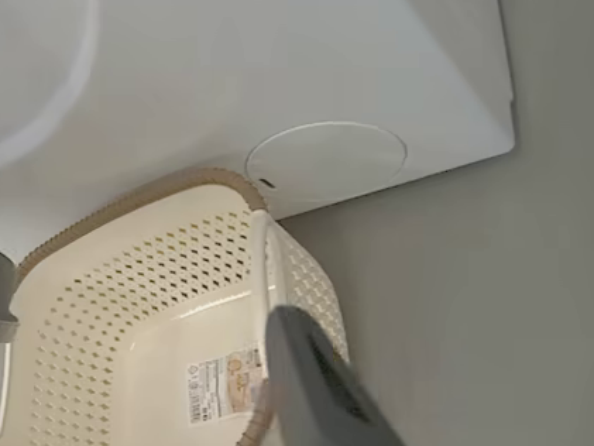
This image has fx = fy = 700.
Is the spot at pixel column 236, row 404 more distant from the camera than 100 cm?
No
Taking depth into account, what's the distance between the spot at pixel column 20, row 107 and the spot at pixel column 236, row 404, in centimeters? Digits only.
30.5
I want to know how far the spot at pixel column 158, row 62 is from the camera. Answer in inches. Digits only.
16.9
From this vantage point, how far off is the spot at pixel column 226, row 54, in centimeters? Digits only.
42.8
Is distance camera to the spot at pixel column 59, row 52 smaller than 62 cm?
Yes
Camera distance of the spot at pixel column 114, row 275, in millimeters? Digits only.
626
